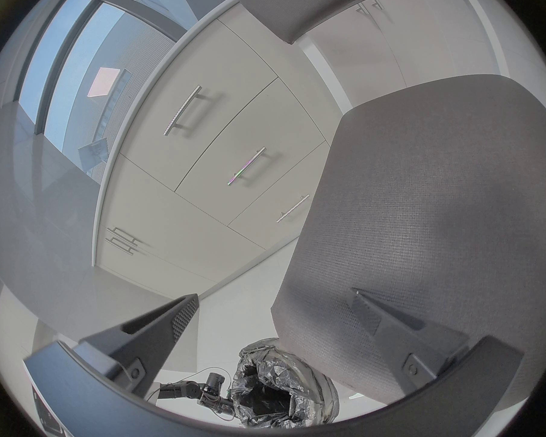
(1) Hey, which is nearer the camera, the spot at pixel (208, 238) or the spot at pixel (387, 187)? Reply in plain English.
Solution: Should be the spot at pixel (387, 187).
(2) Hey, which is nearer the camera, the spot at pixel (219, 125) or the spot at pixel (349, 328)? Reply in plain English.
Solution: Should be the spot at pixel (349, 328).
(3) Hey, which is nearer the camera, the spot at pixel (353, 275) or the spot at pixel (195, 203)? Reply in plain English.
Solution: Should be the spot at pixel (353, 275).
